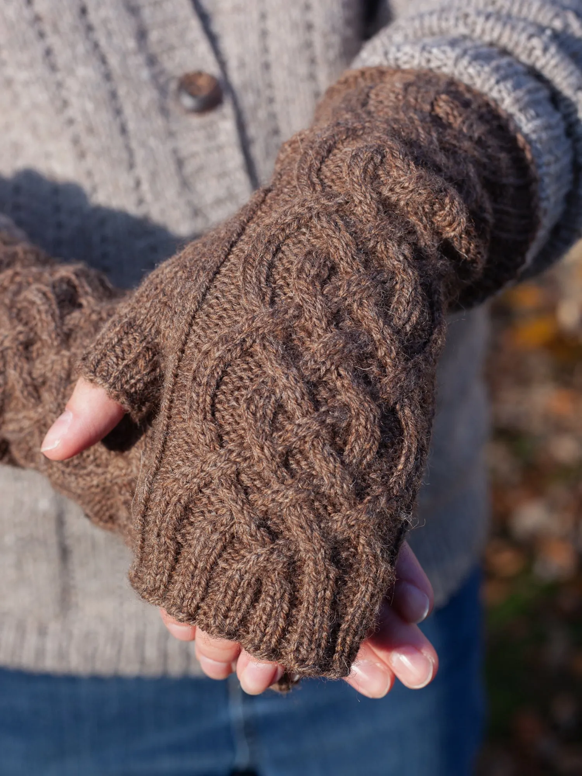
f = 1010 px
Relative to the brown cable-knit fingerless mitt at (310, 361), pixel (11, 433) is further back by 5 centimeters.
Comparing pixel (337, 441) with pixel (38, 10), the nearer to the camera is pixel (337, 441).
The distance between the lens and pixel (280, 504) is 28 centimeters.
